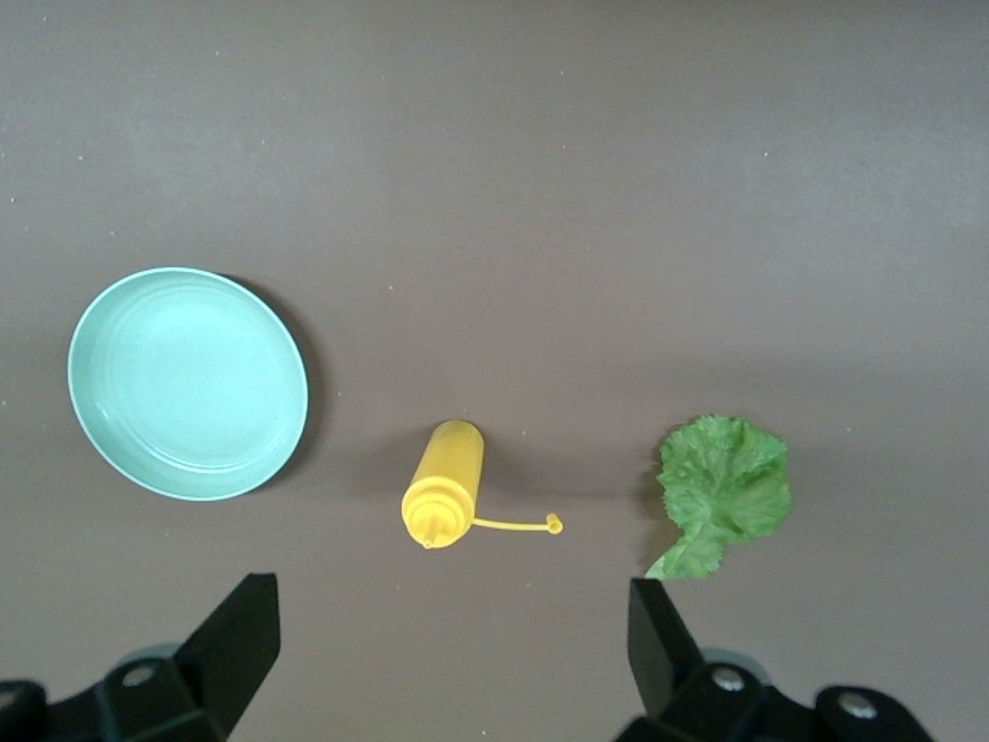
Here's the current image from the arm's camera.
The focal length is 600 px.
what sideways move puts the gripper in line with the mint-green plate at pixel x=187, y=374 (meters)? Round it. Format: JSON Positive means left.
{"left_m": 0.25}
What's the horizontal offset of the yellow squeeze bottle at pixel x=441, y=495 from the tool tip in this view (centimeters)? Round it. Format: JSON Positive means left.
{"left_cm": 2}
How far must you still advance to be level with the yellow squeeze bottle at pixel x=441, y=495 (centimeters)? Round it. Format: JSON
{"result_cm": 21}
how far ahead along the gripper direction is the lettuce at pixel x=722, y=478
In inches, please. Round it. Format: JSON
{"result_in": 14}
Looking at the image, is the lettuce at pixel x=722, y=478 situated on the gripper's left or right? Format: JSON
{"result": "right"}
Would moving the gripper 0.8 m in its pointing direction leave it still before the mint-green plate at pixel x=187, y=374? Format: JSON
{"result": false}
